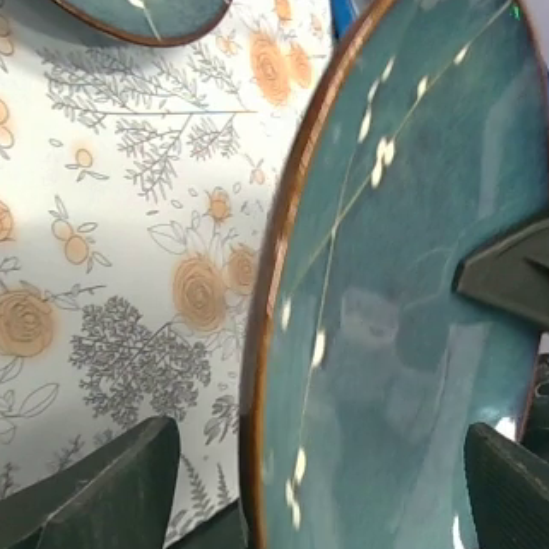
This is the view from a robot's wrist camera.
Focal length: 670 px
**Question:** depth from camera for the dark teal plate @ (421, 156)
Options: 0.201m | 0.296m
**Answer:** 0.201m

**Question:** For alignment with the dark teal plate @ (421, 156), is a left correction of the hand required?
Options: No | Yes
**Answer:** No

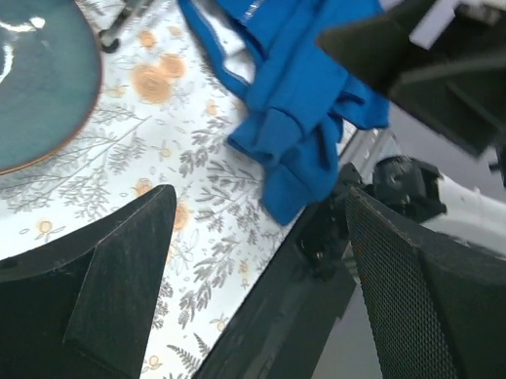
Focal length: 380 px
**Question:** depth from camera for the blue garment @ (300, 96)
Options: 0.461m | 0.684m | 1.511m | 1.017m
**Answer:** 0.461m

**Question:** For alignment with the teal plate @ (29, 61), is a left correction of the hand required?
Options: No | Yes
**Answer:** Yes

